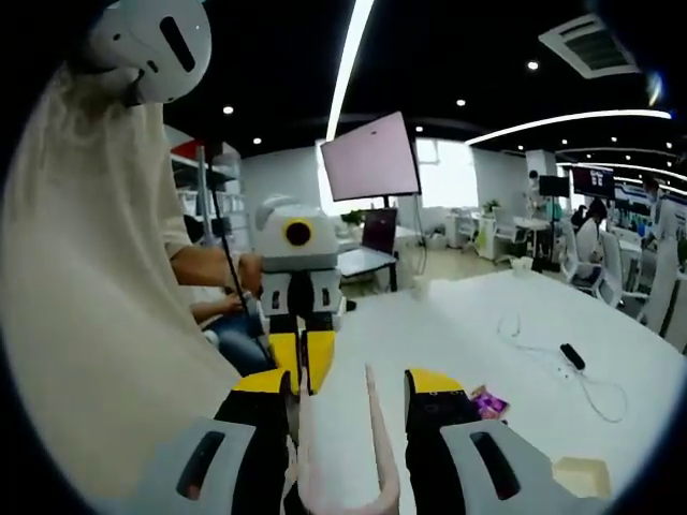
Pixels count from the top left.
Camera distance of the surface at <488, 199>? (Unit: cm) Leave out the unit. 474.3
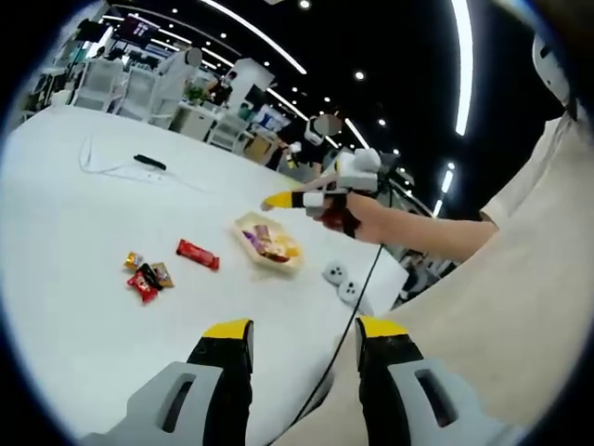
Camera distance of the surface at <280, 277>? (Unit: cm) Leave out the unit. 44.2
